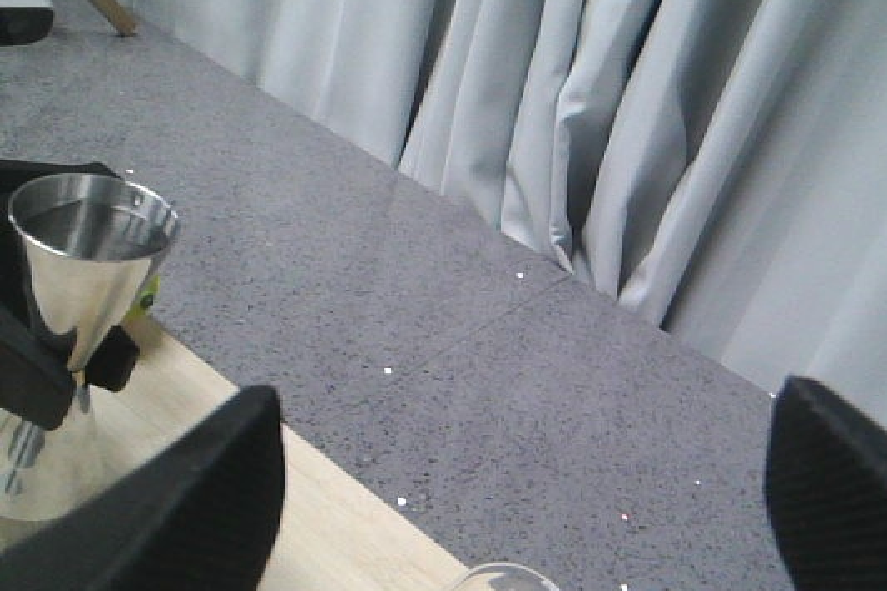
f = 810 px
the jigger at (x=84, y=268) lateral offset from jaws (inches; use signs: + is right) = -5.2
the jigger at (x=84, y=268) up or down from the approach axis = down
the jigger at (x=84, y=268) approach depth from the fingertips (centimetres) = 12.4
